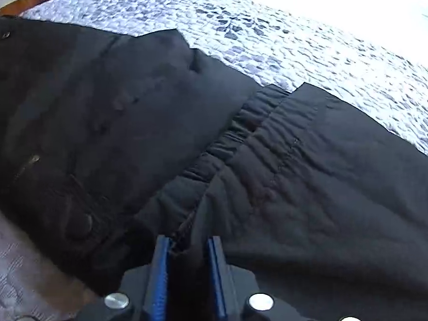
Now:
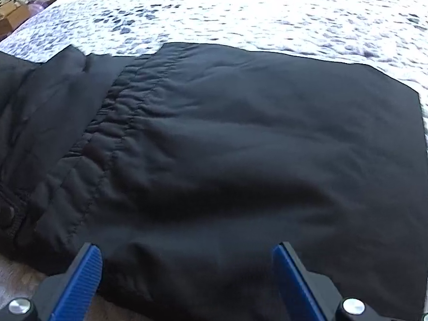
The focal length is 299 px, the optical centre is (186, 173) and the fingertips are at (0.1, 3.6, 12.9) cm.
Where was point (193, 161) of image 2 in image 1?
[352, 234]
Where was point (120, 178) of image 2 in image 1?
[271, 223]
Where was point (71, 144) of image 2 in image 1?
[187, 162]
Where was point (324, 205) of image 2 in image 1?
out of view
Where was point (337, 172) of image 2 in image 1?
out of view
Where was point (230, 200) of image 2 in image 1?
[375, 284]
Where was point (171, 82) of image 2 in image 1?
[326, 133]
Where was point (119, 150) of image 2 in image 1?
[274, 189]
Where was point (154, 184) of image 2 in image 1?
[312, 244]
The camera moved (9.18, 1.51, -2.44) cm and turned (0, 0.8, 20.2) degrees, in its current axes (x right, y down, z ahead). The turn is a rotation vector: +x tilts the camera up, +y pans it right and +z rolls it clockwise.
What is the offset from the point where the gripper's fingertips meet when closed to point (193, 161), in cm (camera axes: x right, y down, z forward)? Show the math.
In image 1: (352, 234)
Lens distortion: too large to triangulate
Estimated depth ≈ 16.6 cm
Right of the camera = (x - centre x) × depth / focal length = (193 - 186) × 16.6 / 299 = 0.4 cm
Down from the camera = (y - centre y) × depth / focal length = (161 - 173) × 16.6 / 299 = -0.7 cm
Offset = (right, down, depth) - fingertips = (0.4, -0.7, 16.6) - (0.1, 3.6, 12.9) = (0.3, -4.3, 3.7) cm
Would closing now pinch that exact spot? no
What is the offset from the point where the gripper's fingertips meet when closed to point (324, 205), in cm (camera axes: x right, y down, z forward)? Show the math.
In image 1: out of view, so can't triangulate
Estimated depth ≈ 13.6 cm
Right of the camera ≈ 6.8 cm
Down from the camera ≈ 1.6 cm
Offset = (right, down, depth) - fingertips = (6.8, 1.6, 13.6) - (0.1, 3.6, 12.9) = (6.7, -2.0, 0.7) cm
Would closing now pinch that exact spot? no
